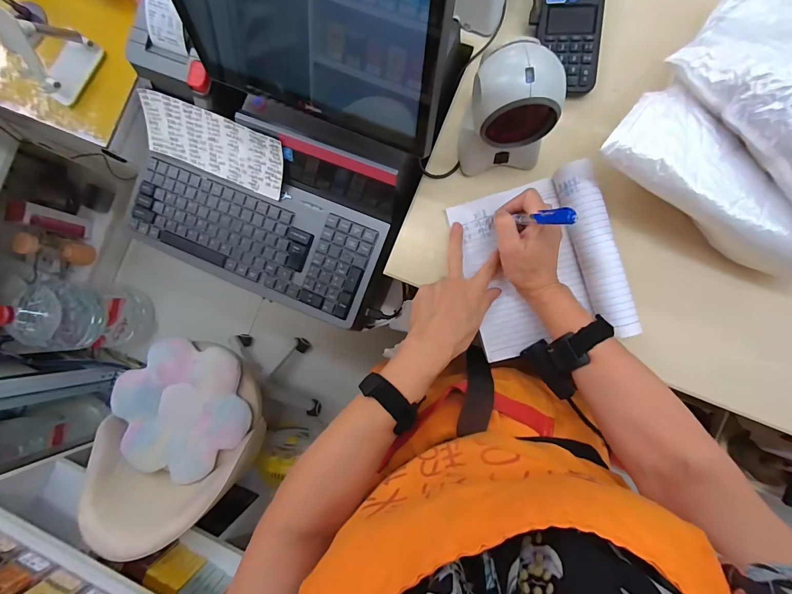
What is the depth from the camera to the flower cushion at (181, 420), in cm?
90.7
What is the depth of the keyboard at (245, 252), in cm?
52.6
